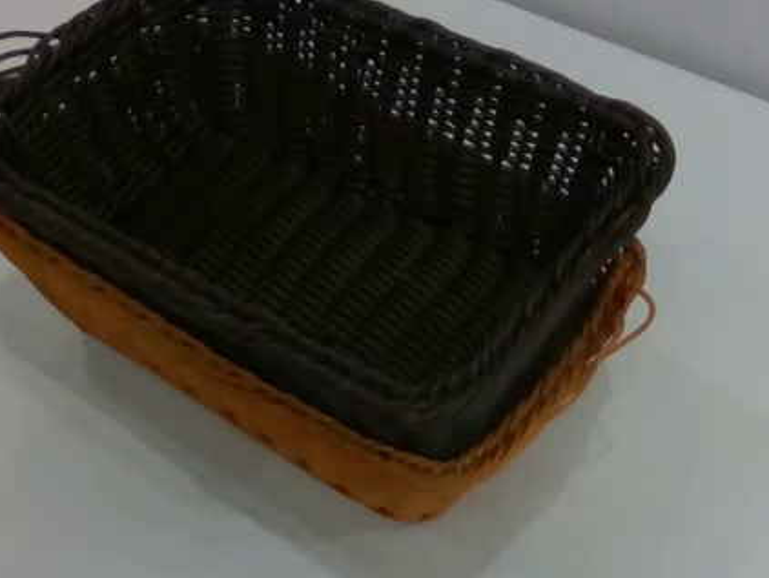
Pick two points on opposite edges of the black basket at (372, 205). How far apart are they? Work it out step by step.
Physical size ≈ 30.2 cm
Opposite edges: (61, 28), (582, 317)
Apparent size = √((582 - 61)² + (317 - 28)²) = 596 px
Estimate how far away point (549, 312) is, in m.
0.454
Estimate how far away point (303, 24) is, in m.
0.585
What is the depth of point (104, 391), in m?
0.587
